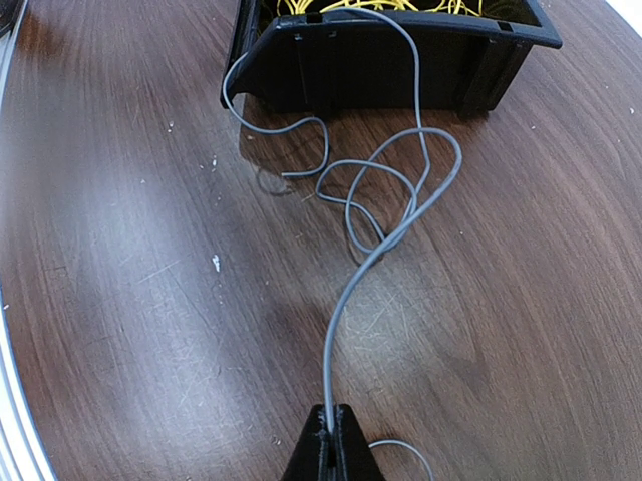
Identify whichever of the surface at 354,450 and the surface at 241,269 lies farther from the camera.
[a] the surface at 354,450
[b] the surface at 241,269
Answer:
[b] the surface at 241,269
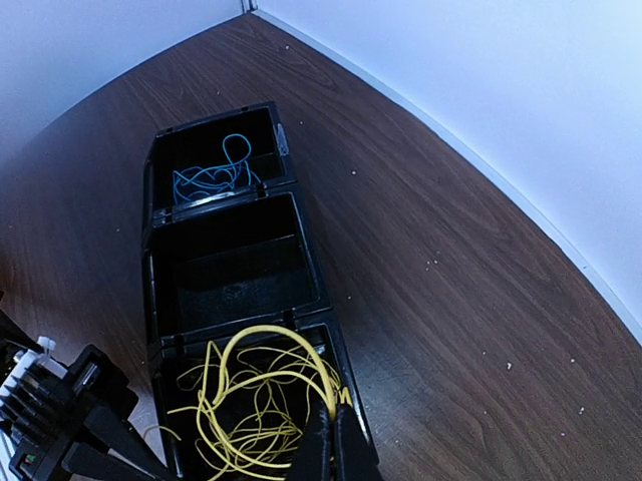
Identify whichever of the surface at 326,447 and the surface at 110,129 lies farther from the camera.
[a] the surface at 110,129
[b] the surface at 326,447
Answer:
[a] the surface at 110,129
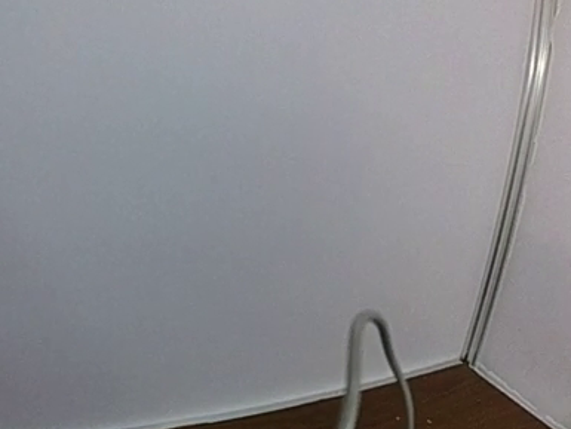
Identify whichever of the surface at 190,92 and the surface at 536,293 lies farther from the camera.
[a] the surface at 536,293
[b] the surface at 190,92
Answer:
[a] the surface at 536,293
